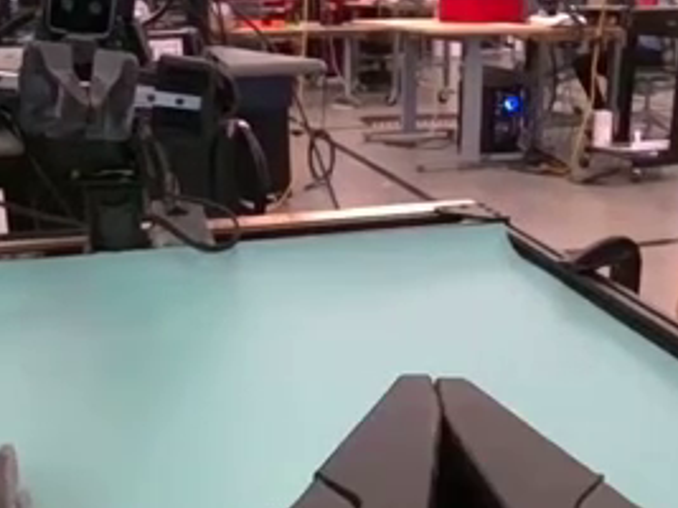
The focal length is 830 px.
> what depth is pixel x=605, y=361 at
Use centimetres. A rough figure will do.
About 50 centimetres.
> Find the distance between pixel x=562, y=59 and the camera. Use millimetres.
About 3705 millimetres.
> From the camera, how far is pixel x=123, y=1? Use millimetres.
About 596 millimetres.
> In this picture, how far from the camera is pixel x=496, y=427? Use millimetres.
About 86 millimetres.
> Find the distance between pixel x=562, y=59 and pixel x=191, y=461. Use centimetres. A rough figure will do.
About 360 centimetres.
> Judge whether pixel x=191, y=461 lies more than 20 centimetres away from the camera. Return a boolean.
True
